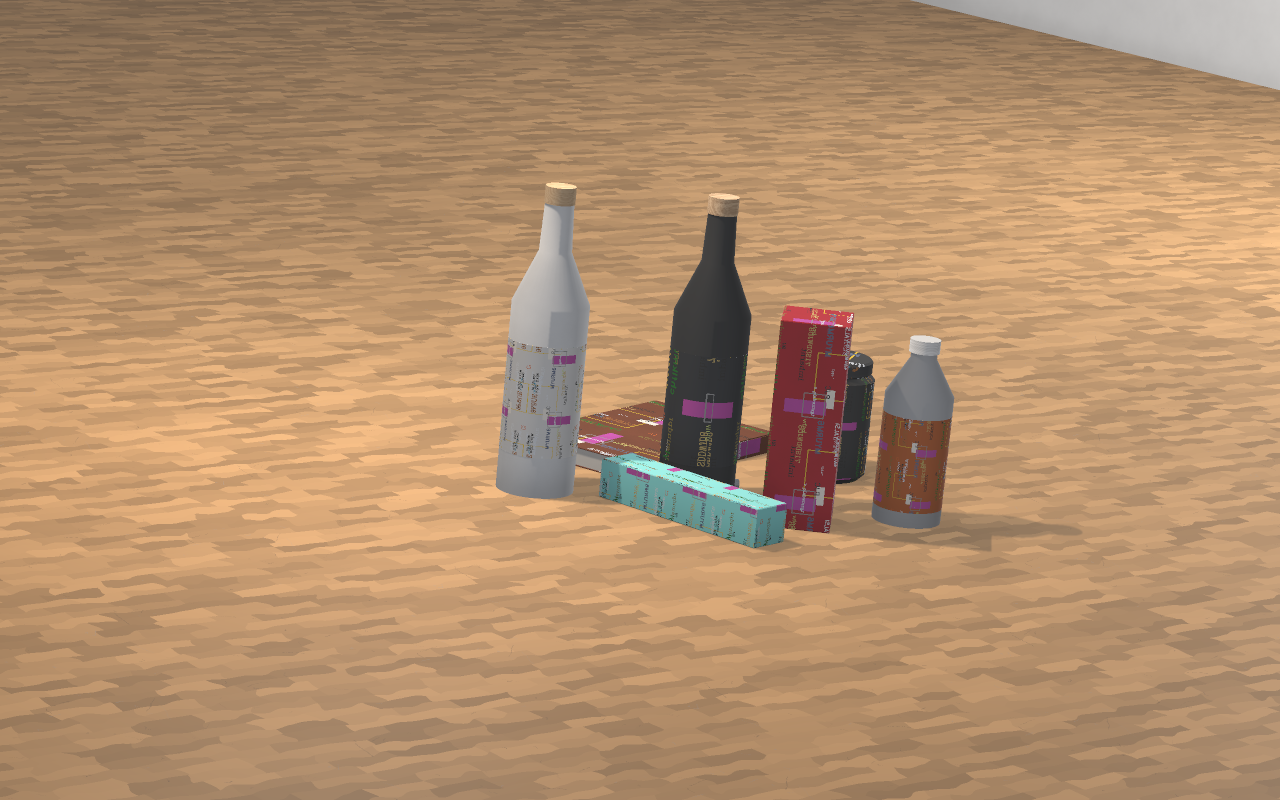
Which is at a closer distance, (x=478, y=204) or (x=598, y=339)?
(x=598, y=339)

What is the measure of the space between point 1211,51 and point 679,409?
3.421 meters

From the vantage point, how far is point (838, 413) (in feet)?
12.089

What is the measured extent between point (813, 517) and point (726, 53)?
3033 millimetres

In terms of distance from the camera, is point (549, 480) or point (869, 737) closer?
point (869, 737)

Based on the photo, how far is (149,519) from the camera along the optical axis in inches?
139.58

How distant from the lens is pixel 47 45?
19.944 feet

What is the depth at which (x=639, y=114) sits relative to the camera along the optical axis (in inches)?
234.74

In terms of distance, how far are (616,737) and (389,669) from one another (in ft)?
0.737

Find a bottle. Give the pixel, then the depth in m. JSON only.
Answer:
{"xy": [545, 363], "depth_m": 3.707}

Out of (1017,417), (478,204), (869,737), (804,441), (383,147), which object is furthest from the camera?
(383,147)

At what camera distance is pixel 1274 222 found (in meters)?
5.562

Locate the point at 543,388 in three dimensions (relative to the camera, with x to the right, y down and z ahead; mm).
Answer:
(-93, -11, 3713)

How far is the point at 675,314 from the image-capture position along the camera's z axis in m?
3.746

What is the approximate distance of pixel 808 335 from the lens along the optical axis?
3.670m

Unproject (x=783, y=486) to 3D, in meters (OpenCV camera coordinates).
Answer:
(0.138, 0.083, 3.706)

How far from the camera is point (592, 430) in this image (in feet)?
12.920

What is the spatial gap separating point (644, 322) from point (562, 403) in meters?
0.827
